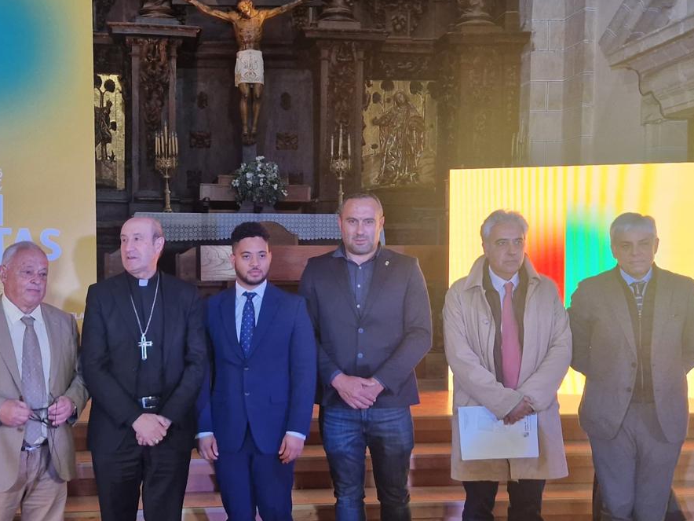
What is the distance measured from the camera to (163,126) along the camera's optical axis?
7.75m

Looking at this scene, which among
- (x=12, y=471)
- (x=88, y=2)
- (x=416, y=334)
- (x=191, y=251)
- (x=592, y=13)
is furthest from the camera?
(x=592, y=13)

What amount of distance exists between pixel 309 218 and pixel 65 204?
292 cm

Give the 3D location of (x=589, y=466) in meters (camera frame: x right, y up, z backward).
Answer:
(1.23, -1.06, -4.26)

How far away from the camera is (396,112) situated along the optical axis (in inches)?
337

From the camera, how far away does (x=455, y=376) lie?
3.21 metres

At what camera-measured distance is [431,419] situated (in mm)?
4498

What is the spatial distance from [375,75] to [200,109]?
6.16 ft

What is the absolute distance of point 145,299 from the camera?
2.89 m

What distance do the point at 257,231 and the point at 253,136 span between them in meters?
5.21

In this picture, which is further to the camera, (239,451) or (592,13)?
(592,13)

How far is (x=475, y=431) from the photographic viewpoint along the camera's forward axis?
3.13m

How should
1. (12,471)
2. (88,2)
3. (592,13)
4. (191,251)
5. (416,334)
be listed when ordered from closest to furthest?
(12,471), (416,334), (88,2), (191,251), (592,13)

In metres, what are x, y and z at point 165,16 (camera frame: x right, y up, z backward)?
(-1.80, 2.40, -7.81)

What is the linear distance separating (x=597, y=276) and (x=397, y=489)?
1.15 meters

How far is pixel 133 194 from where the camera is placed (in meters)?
7.82

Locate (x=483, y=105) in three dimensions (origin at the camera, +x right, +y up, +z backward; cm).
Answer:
(139, 160, -853)

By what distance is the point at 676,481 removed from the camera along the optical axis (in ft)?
14.0

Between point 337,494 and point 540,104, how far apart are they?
631 centimetres

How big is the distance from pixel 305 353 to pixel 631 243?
4.26 ft

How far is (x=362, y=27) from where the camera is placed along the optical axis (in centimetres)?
817

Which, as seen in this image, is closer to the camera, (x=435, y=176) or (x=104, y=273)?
(x=104, y=273)

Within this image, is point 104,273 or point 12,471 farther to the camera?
point 104,273
